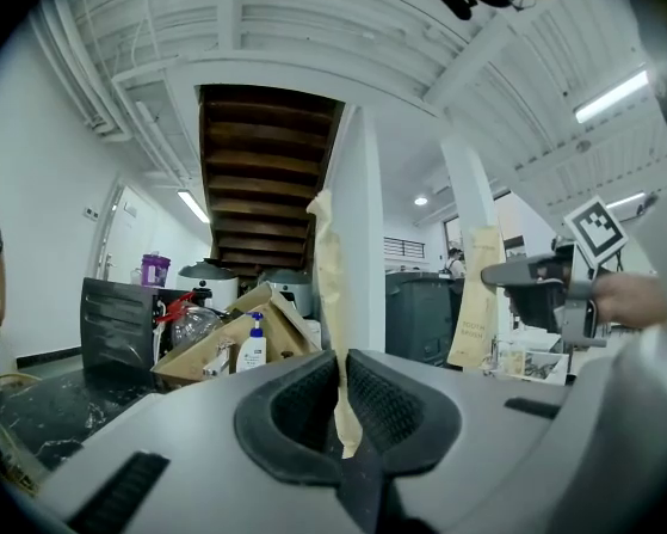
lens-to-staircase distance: 1.6 metres.
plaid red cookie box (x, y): Not in this picture.
